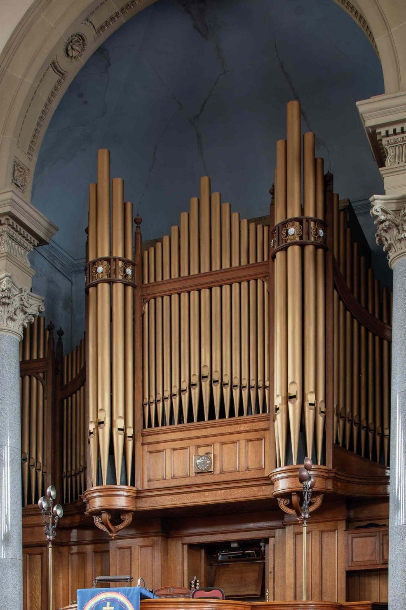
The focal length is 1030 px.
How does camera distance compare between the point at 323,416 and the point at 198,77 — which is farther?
the point at 198,77

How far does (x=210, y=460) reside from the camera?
957 cm

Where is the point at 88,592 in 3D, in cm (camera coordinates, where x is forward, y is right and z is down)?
(707, -81, 201)

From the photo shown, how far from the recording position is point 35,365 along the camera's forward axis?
11278 mm

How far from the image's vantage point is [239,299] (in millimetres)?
9920

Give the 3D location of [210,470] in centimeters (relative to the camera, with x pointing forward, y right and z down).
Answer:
(953, 7, 156)

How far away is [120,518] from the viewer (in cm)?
975

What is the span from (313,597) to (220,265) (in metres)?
3.31

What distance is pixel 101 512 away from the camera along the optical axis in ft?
31.8

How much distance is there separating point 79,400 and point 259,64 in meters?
4.49

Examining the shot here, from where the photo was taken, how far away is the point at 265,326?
9.68m

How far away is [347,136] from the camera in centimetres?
1193

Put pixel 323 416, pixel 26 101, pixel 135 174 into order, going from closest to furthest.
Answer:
1. pixel 323 416
2. pixel 26 101
3. pixel 135 174

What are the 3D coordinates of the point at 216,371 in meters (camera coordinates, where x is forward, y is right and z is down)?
(9.80, 0.13, 0.64)

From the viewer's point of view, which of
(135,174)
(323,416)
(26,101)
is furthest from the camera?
(135,174)

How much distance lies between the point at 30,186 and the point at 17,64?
4.03ft

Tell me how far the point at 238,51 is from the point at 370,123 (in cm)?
387

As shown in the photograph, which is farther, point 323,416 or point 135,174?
point 135,174

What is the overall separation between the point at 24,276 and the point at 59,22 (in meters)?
2.60

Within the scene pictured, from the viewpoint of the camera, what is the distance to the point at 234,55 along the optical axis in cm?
1225

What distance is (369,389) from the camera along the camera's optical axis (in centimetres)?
974

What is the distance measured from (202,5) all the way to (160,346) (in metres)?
4.30
